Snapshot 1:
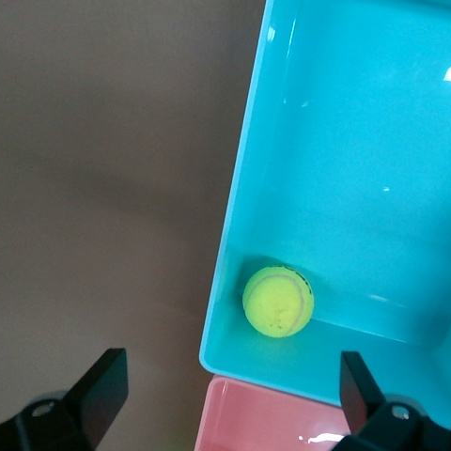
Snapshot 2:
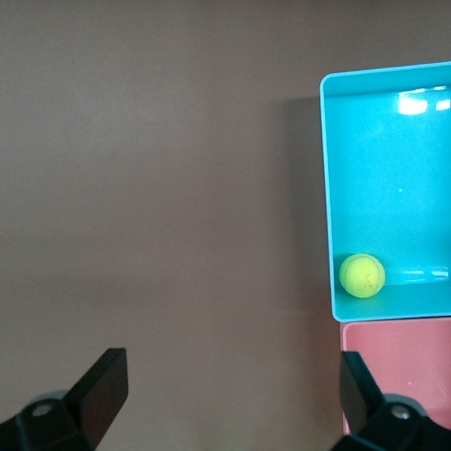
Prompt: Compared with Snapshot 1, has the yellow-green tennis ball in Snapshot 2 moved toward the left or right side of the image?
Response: Right

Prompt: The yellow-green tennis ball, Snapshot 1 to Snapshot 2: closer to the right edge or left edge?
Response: Right edge

